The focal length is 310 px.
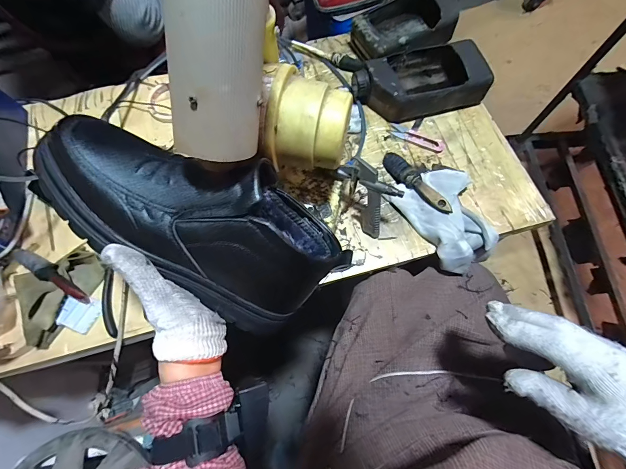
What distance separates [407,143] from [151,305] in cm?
47.8

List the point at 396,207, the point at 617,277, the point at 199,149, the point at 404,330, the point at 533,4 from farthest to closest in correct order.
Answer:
the point at 533,4, the point at 617,277, the point at 396,207, the point at 404,330, the point at 199,149

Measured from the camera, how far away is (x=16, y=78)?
110.3 centimetres

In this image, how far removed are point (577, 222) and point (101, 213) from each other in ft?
3.950

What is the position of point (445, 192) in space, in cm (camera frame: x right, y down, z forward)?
(21.2, -6.7, 50.4)

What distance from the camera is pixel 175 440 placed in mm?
267

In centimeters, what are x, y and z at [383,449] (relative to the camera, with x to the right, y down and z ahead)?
(7.9, 24.4, 35.6)

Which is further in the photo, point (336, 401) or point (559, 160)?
point (559, 160)

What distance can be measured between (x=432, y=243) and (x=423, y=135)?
20.9 centimetres

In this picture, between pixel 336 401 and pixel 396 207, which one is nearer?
pixel 336 401

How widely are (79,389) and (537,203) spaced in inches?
40.37

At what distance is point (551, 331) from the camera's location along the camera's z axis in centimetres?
27.6

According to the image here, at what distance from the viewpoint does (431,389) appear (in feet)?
1.393

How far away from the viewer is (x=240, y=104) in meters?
0.221

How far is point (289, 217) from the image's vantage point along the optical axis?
33.2 cm

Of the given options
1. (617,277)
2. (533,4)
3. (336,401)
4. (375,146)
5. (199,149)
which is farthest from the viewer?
(533,4)

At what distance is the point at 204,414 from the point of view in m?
0.273

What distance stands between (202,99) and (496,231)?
0.469 m

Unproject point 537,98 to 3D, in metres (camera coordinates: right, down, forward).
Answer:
(0.949, -0.576, 1.328)

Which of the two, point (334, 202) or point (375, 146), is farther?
point (375, 146)

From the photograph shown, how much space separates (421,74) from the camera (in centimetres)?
61.6

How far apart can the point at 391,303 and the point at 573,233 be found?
2.865ft

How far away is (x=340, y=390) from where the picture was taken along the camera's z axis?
42.8 cm
